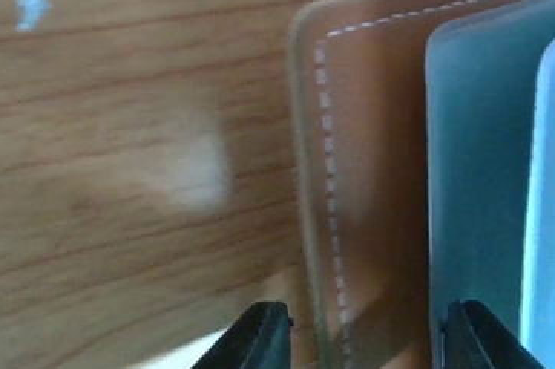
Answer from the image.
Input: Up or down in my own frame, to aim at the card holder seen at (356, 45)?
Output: Up
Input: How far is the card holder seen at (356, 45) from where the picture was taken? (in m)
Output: 0.094 metres
